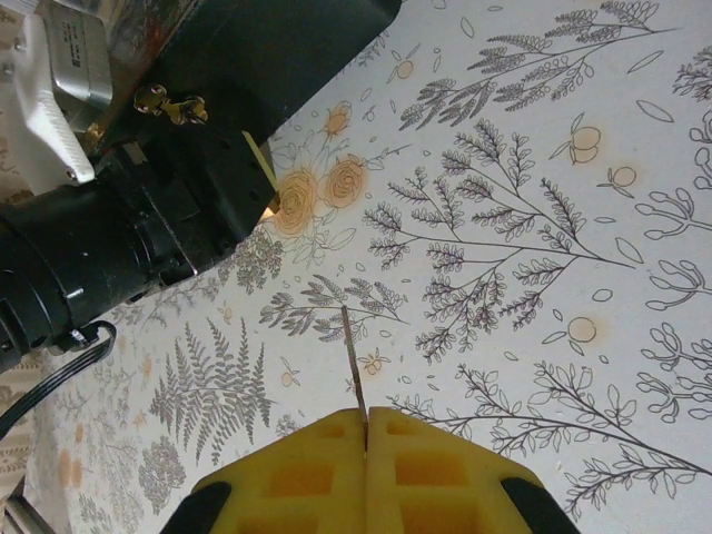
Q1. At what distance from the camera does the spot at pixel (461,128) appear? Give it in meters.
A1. about 0.193 m

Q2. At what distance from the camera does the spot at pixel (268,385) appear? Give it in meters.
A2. about 0.259 m

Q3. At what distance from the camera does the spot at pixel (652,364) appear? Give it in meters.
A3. about 0.137 m

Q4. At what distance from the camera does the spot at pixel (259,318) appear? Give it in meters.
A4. about 0.272 m

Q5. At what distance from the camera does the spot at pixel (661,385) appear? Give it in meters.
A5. about 0.135 m

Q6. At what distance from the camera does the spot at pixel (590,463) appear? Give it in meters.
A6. about 0.146 m

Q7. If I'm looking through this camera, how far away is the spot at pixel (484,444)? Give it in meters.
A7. about 0.170 m

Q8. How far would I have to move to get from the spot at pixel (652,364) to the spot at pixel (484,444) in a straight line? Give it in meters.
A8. about 0.067 m

